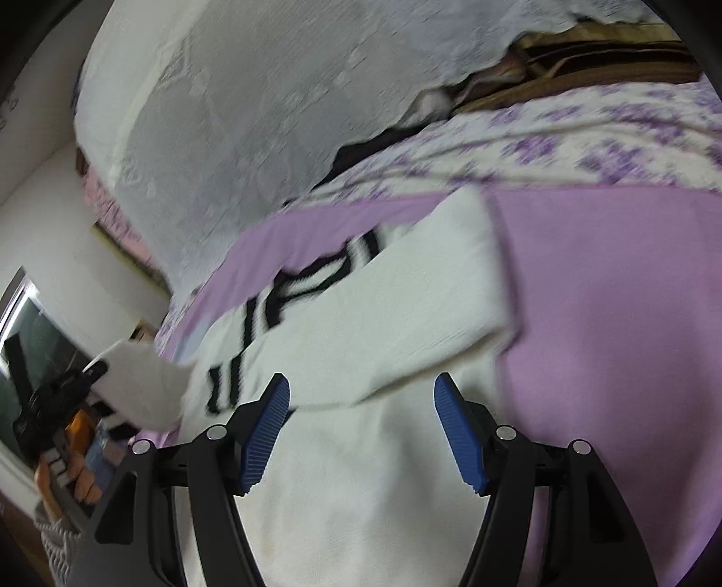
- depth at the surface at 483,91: 348 mm
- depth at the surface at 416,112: 426 mm
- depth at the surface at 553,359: 112 mm
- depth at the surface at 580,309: 115 mm
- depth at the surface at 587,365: 98 mm
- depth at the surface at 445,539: 84 mm
